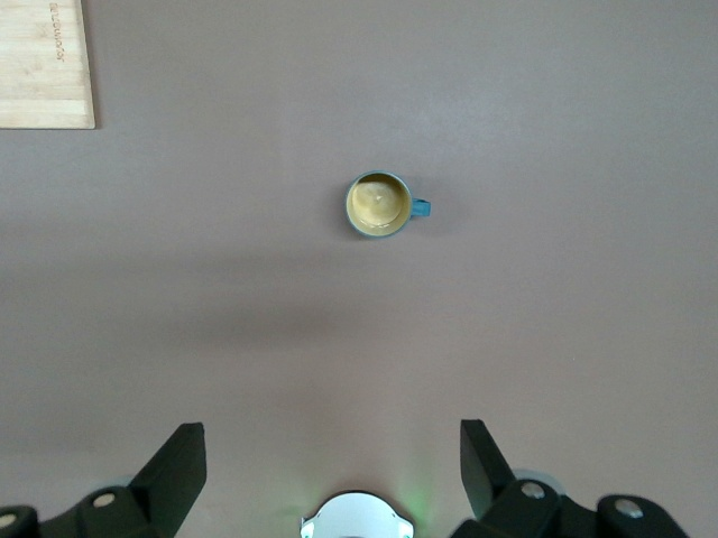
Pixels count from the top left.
From the lens, the cutting board at x=46, y=94 is about 59.3 centimetres away.
Edge to edge, the cup at x=379, y=202 spans 9.1 centimetres.
